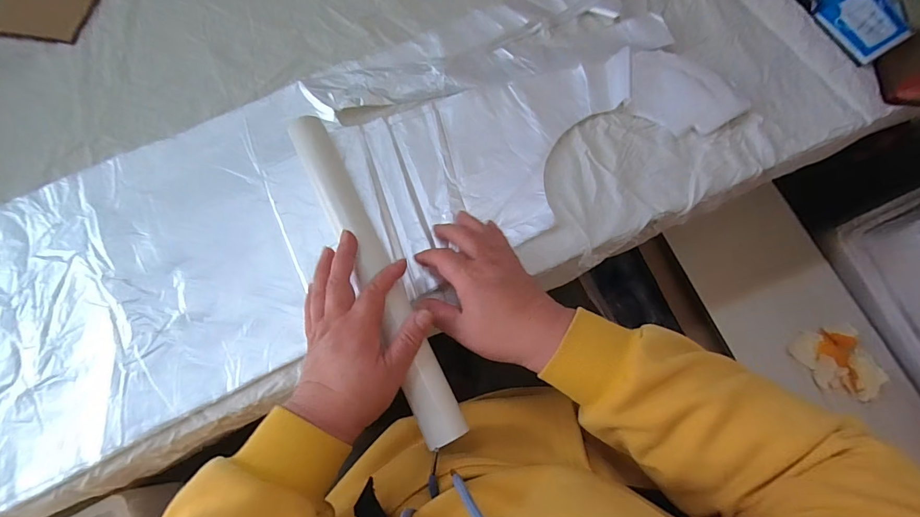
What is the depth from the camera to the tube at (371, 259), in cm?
38.4
